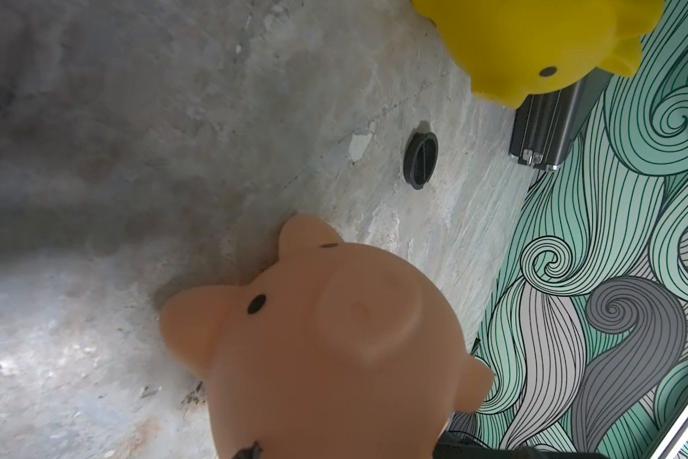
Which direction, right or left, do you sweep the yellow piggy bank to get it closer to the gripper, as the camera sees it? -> left
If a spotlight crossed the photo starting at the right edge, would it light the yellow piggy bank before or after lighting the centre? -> before
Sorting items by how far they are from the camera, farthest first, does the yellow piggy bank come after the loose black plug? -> yes
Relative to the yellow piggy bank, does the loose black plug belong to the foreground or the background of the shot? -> the background
